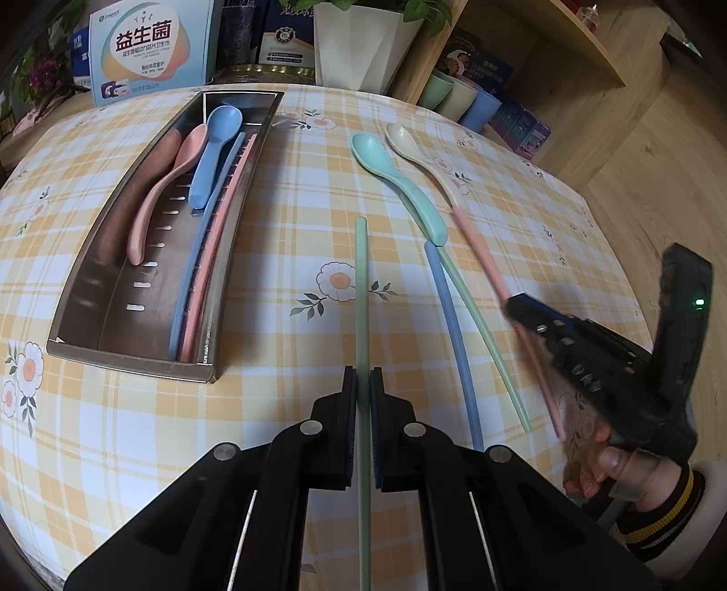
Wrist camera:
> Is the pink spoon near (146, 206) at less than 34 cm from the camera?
yes
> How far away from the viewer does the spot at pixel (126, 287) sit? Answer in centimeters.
13.1
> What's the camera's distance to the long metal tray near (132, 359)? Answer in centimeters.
8.2
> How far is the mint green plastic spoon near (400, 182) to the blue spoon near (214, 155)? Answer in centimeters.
16.0
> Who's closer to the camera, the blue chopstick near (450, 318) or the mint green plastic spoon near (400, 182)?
blue chopstick
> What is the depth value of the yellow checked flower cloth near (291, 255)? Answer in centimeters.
18.0
